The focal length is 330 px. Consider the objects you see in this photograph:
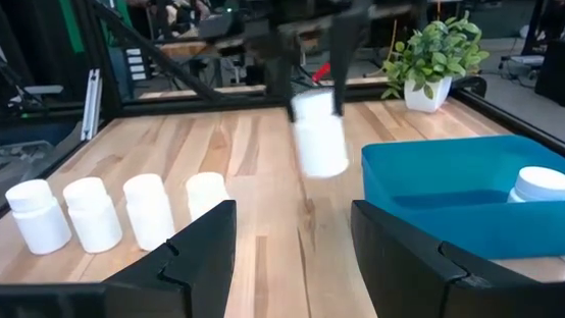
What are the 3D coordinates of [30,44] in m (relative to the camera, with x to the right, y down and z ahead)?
(-2.072, -0.941, 2.619)

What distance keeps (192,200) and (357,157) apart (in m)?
0.28

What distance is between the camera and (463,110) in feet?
2.12

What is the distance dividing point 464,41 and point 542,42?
12.963ft

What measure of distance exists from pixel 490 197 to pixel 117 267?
416mm

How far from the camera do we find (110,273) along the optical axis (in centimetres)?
31.2

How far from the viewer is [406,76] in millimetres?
606

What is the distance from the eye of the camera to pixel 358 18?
0.25m

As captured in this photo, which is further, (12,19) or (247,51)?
(12,19)

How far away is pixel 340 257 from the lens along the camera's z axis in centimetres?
32.2

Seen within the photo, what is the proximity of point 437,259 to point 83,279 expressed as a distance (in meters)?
0.34

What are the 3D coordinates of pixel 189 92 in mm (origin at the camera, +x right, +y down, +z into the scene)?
(-225, -160, 790)

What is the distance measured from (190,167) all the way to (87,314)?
477mm

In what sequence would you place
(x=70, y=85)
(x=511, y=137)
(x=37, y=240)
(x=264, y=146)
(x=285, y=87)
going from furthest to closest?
(x=70, y=85)
(x=264, y=146)
(x=511, y=137)
(x=37, y=240)
(x=285, y=87)

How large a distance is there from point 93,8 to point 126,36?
0.07 m

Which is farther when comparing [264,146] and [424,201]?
[264,146]

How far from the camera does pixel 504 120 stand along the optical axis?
1.860ft

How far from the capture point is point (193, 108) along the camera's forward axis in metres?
0.72

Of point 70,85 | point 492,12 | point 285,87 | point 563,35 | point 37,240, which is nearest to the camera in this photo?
point 285,87

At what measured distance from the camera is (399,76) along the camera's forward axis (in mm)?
622

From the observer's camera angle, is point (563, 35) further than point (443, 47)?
Yes

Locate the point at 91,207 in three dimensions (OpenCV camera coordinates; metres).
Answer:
(-0.187, 0.047, 0.315)

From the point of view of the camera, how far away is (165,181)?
0.46 metres
